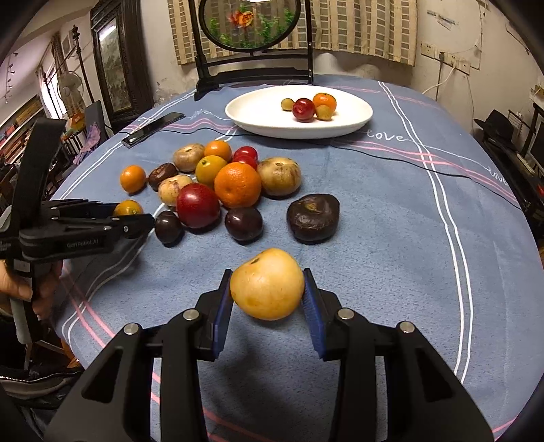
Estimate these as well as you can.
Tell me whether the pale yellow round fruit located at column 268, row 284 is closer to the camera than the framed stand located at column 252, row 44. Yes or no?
Yes.
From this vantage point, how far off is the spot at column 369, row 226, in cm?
17.1 cm.
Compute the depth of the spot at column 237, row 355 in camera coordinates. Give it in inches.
4.4 in.
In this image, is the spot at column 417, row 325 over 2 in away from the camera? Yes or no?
Yes.
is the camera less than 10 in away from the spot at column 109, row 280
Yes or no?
Yes.
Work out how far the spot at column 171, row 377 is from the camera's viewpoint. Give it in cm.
4.2 cm.
